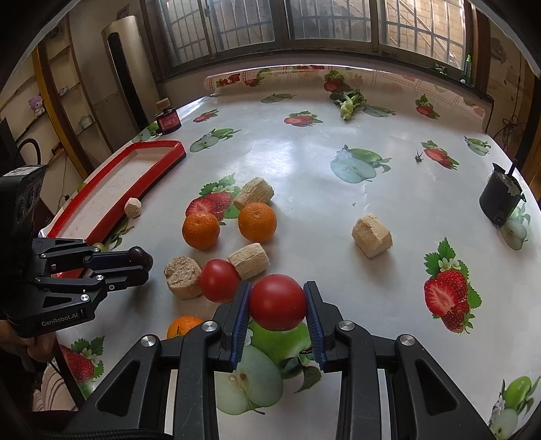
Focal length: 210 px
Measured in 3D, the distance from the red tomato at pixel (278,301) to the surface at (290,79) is 59 cm.
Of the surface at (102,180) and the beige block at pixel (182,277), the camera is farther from the surface at (102,180).
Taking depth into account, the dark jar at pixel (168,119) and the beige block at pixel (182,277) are 45 cm apart.
